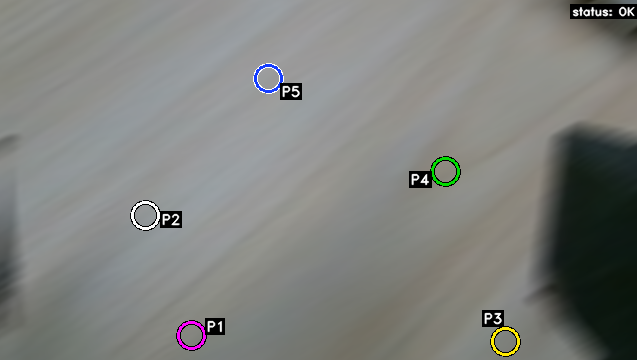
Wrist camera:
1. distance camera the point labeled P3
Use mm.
130 millimeters
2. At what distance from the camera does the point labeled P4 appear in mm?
141 millimeters
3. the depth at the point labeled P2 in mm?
124 millimeters
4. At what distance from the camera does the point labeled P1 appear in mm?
118 millimeters
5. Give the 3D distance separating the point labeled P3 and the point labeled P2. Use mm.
65 millimeters
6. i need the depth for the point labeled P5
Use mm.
141 millimeters
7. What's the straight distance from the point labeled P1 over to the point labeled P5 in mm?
52 millimeters
